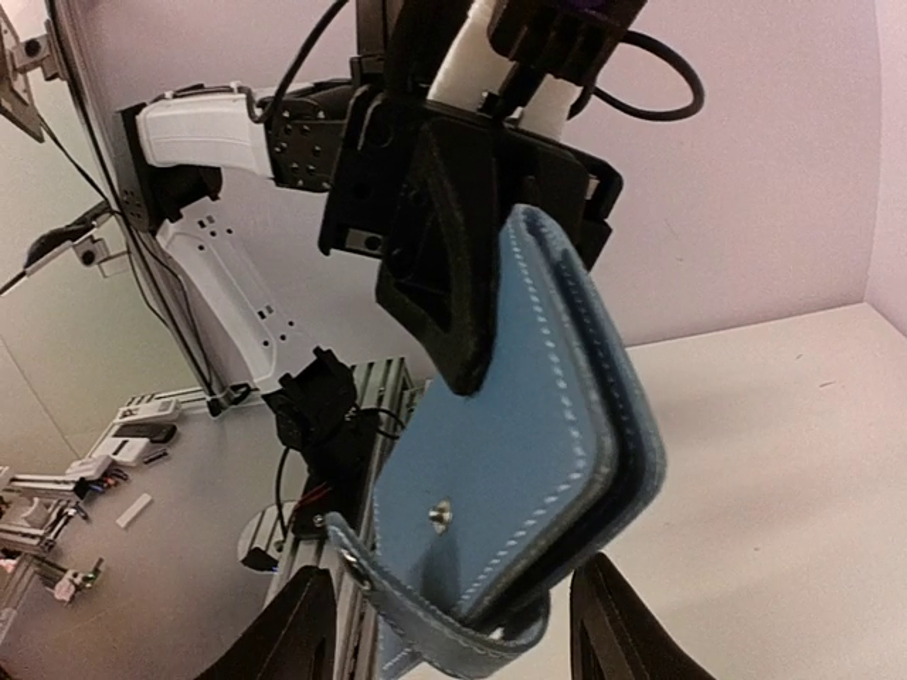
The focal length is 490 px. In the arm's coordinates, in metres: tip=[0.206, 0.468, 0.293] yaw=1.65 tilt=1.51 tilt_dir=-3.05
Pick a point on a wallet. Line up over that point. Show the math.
Wallet: pixel (508, 480)
Where the gripper would land: (440, 589)
Offset right in the picture ≈ 0.019 m
Offset up in the picture ≈ -0.002 m
Picture right, in the arm's axes = (cos(yaw), sin(yaw)) = (cos(1.65), sin(1.65)) = (-0.079, 0.997)
Picture up, in the arm's axes = (-sin(yaw), cos(yaw)) = (-0.997, -0.079)
Move = offset right * picture right + offset up * picture up = 0.019 * (-0.079, 0.997) + (-0.002) * (-0.997, -0.079) = (0.000, 0.019) m
Target = tip + move = (0.206, 0.468) + (0.000, 0.019) = (0.206, 0.487) m
Length of the move = sqrt(0.000^2 + 0.019^2) = 0.019 m
Lined up to begin with (within 0.02 m)? 0.019 < 0.02, so yes
